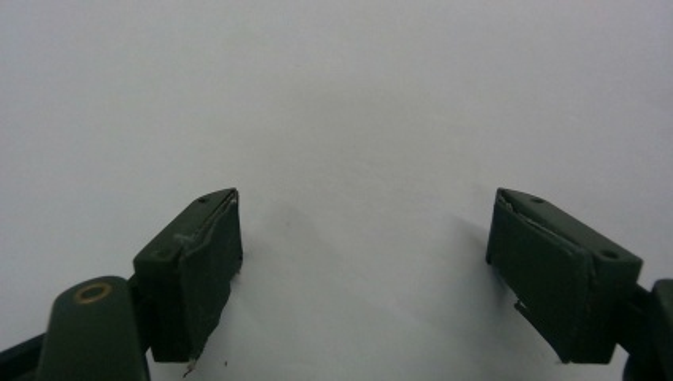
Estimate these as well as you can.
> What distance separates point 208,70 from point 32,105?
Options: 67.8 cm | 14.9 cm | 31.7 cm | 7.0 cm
7.0 cm
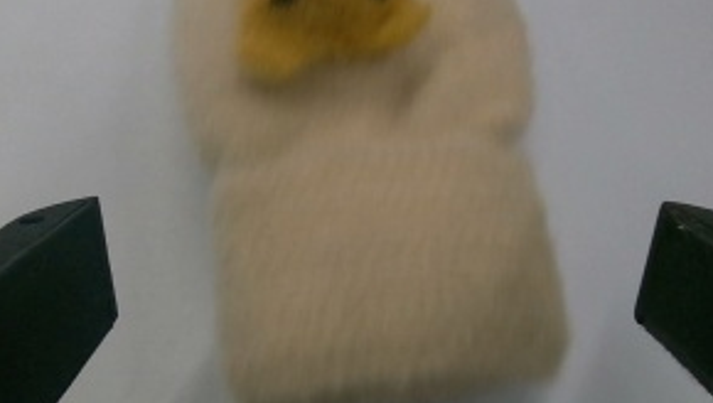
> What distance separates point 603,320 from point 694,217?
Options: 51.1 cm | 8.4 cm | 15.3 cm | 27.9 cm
8.4 cm
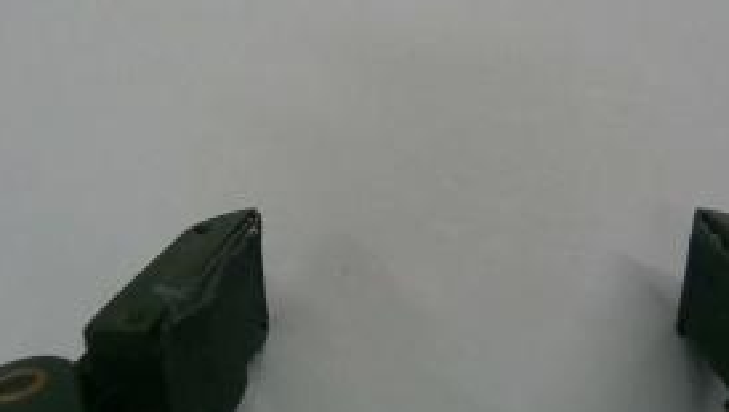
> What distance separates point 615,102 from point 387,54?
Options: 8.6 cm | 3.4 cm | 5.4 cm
5.4 cm
